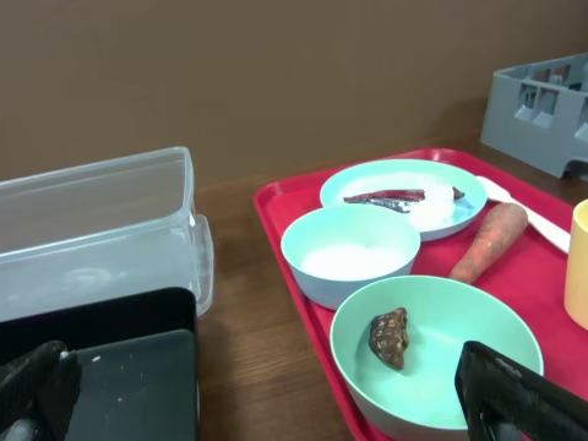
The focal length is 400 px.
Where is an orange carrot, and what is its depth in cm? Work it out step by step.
Location: (505, 222)
Endpoints: (477, 235), (500, 255)
Apparent span = √((500 − 477)² + (255 − 235)²) = 30 px
Physical span ≈ 2.6 cm
Depth = focal length × physical span ÷ apparent span = 400 × 2.6 ÷ 30 = 34.7 cm
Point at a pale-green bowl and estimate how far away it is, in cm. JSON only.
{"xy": [407, 402], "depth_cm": 25.8}
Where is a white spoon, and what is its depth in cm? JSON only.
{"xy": [496, 191], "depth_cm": 44.9}
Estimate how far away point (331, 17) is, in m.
0.54
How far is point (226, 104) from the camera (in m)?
0.57
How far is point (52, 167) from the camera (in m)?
0.56
